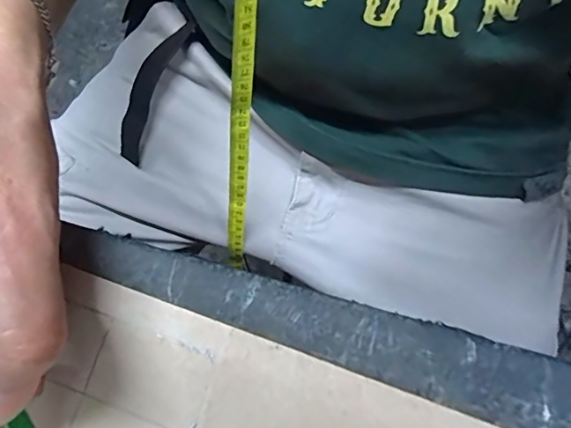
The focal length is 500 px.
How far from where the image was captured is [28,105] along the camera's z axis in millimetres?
145

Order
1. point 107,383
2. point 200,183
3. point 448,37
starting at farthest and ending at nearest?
point 200,183 > point 448,37 > point 107,383

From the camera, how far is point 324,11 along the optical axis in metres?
0.290

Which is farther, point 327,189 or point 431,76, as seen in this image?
point 327,189

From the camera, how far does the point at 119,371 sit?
0.549 feet

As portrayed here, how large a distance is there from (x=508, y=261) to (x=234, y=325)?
31.5 cm

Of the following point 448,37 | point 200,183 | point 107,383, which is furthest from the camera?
point 200,183

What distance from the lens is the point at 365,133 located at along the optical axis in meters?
0.386

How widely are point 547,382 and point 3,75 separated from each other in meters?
0.195

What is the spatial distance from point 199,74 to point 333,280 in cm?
19.6

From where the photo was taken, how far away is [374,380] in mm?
173

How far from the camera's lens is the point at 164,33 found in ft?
1.349

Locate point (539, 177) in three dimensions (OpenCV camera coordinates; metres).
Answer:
(0.180, -0.029, 0.409)

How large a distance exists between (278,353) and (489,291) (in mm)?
298

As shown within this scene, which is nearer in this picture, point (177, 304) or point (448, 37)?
point (177, 304)

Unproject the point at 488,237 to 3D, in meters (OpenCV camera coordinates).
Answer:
(0.150, 0.015, 0.426)

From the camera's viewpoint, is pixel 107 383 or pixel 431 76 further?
pixel 431 76

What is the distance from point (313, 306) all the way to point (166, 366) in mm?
53

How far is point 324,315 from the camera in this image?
180 mm

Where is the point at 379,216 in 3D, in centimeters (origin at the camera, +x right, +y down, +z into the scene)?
(7.0, 0.0, 41.9)

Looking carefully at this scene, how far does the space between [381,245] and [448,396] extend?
247 mm

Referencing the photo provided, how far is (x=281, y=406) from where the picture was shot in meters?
0.167

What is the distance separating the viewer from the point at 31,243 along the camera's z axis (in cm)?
12.7
